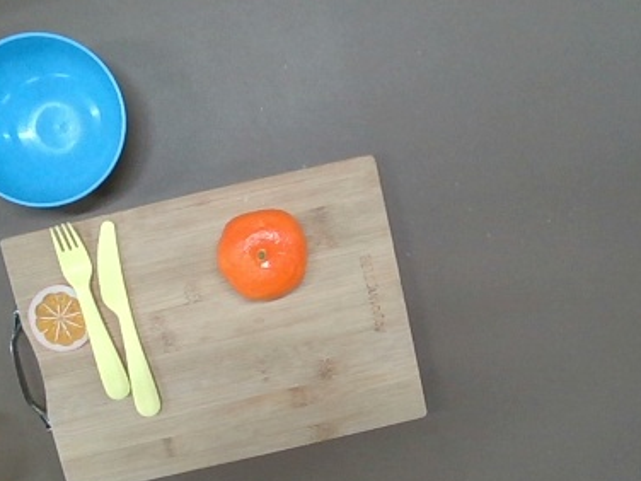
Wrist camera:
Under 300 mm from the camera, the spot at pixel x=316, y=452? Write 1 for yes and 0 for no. 0
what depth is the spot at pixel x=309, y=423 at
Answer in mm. 583 mm or so.
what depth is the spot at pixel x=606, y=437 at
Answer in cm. Approximately 62.3 cm.
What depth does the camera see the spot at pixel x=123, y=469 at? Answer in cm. I'd say 56.7 cm.
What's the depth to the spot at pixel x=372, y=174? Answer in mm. I'd estimate 575 mm.
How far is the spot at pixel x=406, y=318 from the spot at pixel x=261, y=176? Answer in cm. Just about 17.8 cm.
